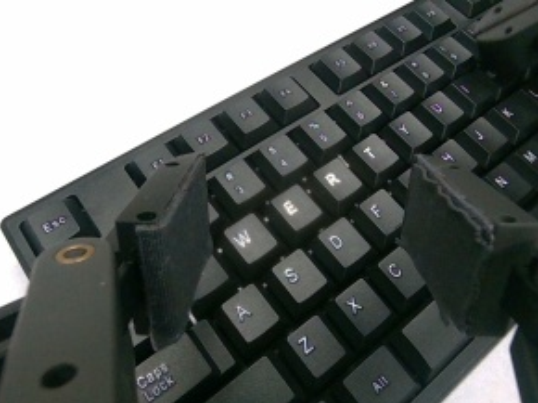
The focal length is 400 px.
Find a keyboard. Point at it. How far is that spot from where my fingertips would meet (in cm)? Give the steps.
Where the fingertips would meet: at (298, 205), depth ≈ 10.8 cm
Keyboard: at (316, 359), depth ≈ 11.5 cm
Ahead = object depth - fingertip depth = 11.5 - 10.8 = 0.7 cm
Right of the fingertips ≈ 0.6 cm
Down from the fingertips ≈ 4.3 cm
Total distance = √(ahead² + right² + down²) = √(0.7² + 0.6² + 4.3²) = 4.4 cm
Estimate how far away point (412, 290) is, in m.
0.126
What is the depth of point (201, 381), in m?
0.110
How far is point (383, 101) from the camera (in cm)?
16.0
